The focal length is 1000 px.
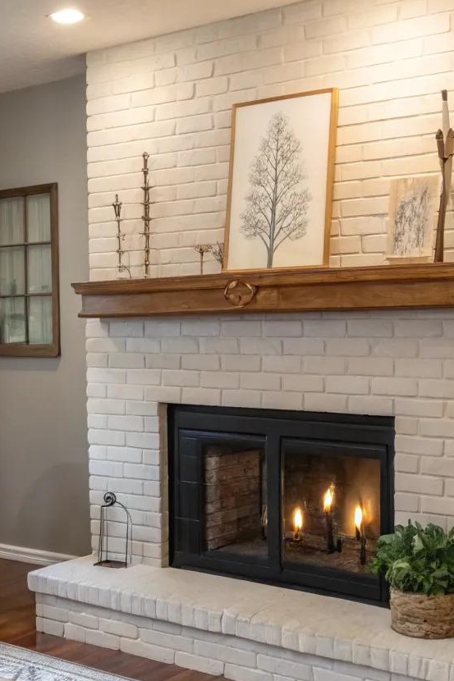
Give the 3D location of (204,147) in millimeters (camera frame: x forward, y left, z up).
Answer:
(4301, 97, 826)

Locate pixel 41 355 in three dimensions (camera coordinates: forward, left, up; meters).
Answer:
(5.31, 1.00, -0.08)

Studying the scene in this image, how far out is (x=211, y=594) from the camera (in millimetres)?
3948

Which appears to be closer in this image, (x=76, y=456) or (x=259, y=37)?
(x=259, y=37)

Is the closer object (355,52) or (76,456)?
(355,52)

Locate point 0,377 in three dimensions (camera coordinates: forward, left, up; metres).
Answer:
(5.53, 1.27, -0.21)

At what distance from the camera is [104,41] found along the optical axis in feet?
14.8

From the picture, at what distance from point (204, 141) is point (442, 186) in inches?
46.5

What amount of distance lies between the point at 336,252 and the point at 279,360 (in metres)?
0.49

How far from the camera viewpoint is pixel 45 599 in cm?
423

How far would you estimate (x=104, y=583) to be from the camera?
13.4ft

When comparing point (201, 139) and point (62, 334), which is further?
point (62, 334)

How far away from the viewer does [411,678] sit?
129 inches

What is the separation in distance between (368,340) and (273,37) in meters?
1.30

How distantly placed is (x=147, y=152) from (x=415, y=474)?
187 cm

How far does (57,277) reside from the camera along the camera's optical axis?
5.21 meters

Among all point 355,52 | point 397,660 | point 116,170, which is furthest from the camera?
point 116,170

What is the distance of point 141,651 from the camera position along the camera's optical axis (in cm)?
395

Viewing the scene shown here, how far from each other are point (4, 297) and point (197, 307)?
180cm

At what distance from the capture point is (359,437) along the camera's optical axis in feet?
12.7

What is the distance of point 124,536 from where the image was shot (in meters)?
4.53

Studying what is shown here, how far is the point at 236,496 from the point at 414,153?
1.64 meters

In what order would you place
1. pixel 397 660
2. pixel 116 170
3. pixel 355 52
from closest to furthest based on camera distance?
pixel 397 660 → pixel 355 52 → pixel 116 170
